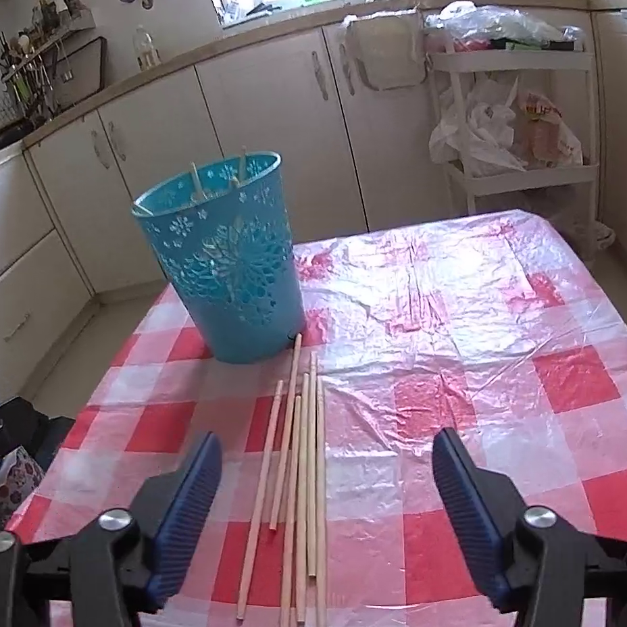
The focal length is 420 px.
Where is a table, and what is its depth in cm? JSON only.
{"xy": [528, 369], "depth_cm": 28.3}
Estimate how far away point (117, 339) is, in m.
1.310
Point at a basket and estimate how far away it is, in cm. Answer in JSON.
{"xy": [227, 268], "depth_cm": 30.3}
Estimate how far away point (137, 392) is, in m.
0.367
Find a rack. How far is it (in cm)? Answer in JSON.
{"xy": [521, 181], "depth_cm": 81.2}
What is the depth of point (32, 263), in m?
1.173
